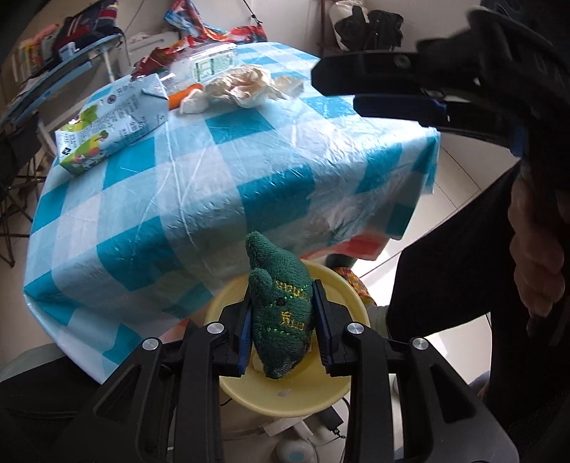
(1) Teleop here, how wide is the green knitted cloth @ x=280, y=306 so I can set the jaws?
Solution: 2.6 centimeters
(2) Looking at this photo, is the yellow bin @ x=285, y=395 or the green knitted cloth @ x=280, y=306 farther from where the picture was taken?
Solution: the yellow bin
